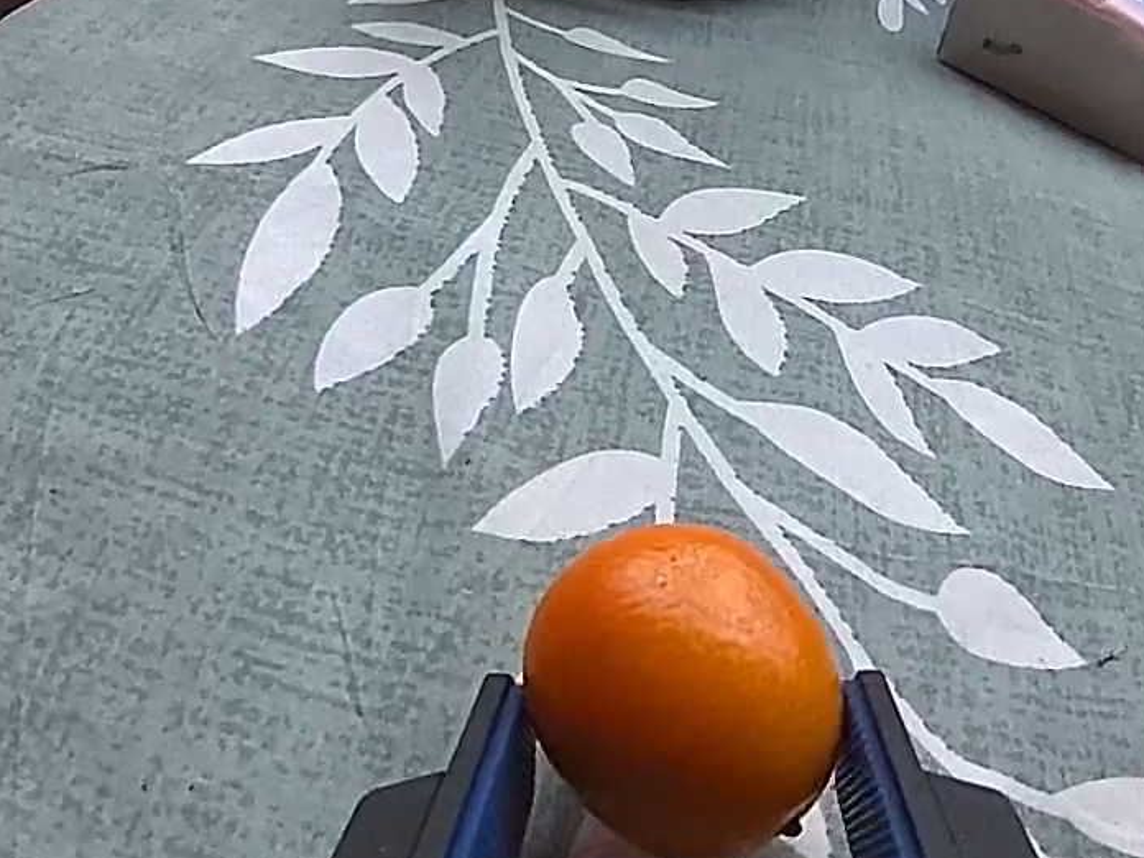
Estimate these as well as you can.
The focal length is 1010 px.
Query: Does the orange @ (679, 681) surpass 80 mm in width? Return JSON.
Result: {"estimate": false}
